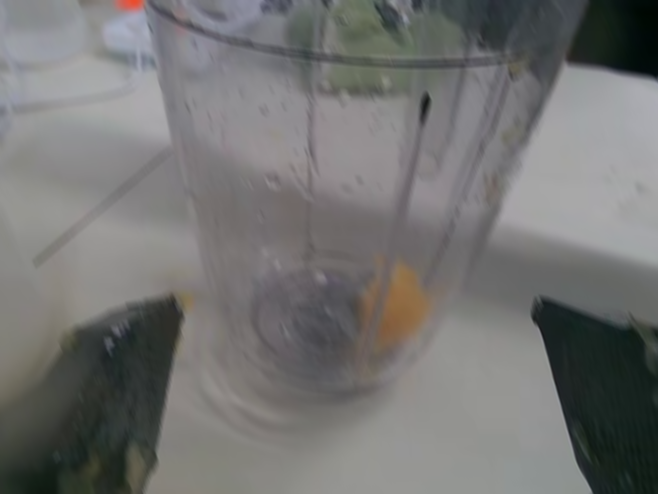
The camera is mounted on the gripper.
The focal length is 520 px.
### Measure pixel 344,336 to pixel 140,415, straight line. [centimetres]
11.4 cm

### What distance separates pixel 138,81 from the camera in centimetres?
47.2 cm

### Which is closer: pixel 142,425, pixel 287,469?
pixel 142,425

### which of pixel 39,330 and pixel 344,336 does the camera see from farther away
pixel 39,330

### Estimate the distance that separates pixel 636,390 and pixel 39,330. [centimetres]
23.2 cm

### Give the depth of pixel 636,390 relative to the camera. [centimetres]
7.1 cm

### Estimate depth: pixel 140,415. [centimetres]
7.4 cm

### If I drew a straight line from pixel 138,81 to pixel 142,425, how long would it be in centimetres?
46.1 cm

